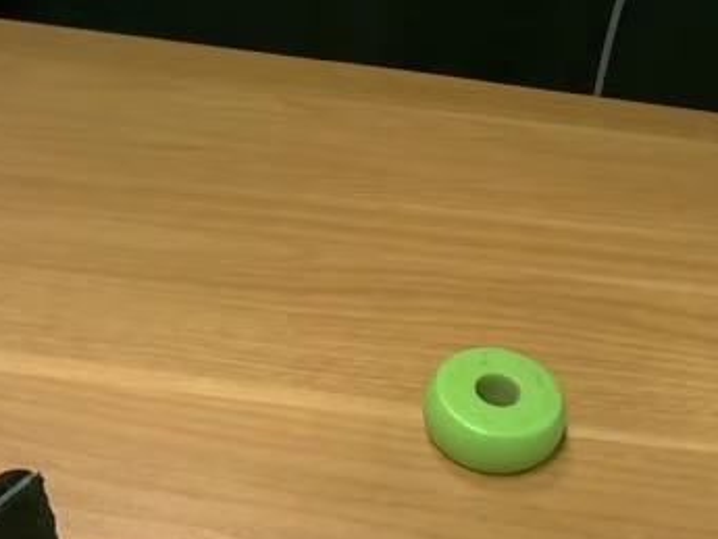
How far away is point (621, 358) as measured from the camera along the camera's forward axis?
0.35 meters

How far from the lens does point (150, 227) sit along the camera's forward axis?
402 mm

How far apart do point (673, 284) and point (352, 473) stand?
0.20 m

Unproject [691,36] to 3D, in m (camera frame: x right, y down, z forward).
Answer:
(0.282, -0.198, 0.659)

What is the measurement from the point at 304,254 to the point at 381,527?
0.515 ft

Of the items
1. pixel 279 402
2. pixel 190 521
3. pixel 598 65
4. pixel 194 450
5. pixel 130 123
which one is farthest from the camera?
pixel 598 65

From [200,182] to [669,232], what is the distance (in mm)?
258

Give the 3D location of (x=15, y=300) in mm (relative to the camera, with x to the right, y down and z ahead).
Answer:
(-142, 13, 351)

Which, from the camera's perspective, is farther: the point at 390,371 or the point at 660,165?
the point at 660,165

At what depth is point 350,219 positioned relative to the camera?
42.4 cm

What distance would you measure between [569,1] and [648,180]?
0.795ft

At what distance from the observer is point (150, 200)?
0.42 meters

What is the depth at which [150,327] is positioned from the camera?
0.34m

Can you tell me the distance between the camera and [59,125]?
1.585 feet

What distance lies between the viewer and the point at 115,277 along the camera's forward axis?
14.55 inches

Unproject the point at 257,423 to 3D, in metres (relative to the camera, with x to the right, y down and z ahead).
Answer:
(-0.037, 0.056, 0.305)

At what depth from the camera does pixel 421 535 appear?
0.881ft

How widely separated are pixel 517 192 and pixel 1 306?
270 mm

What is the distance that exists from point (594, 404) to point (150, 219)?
0.749ft

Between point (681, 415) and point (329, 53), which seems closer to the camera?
point (681, 415)

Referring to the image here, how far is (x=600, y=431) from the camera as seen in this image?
31.2 cm

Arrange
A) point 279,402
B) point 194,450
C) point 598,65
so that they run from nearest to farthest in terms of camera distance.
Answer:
point 194,450, point 279,402, point 598,65
